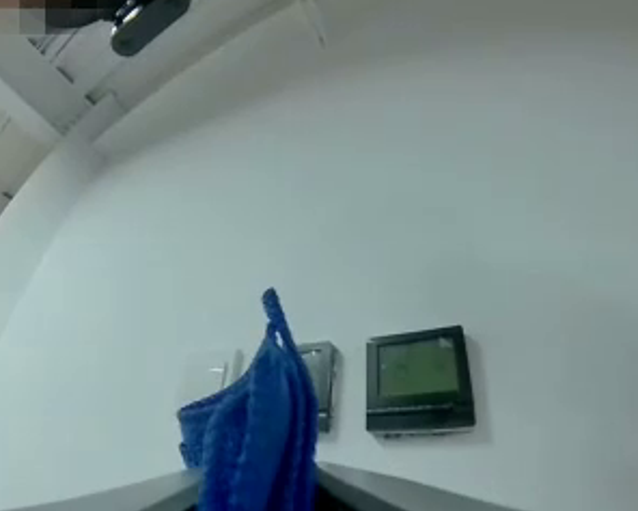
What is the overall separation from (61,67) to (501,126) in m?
1.96

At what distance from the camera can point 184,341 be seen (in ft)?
1.40

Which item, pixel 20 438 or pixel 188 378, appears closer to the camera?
pixel 188 378

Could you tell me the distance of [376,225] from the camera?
1.289 ft

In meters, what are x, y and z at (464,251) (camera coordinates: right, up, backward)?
(0.141, 0.007, -0.308)

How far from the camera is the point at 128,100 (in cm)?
144.5

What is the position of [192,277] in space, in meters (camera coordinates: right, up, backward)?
(-0.204, -0.032, -0.503)

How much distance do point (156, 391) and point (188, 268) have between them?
0.693 feet

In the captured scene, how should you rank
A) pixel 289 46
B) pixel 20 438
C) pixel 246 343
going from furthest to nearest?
pixel 289 46
pixel 20 438
pixel 246 343

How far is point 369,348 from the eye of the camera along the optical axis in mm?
273

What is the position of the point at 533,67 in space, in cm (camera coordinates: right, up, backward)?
(33.0, 29.6, -43.9)

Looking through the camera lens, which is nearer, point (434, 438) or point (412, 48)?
point (434, 438)

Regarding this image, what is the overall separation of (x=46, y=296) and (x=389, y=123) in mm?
1065

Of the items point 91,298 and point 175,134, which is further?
point 175,134

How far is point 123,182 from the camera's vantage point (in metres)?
1.00

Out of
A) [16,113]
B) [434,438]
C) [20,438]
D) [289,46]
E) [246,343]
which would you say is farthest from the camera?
[16,113]

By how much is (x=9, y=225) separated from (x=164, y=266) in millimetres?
1065

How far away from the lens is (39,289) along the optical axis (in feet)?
2.94

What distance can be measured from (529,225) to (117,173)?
130.7cm

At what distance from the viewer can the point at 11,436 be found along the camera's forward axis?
1.653 feet

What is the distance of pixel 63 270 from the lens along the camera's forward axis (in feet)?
2.80

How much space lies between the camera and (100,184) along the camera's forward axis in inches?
46.90

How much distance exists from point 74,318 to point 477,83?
3.066ft
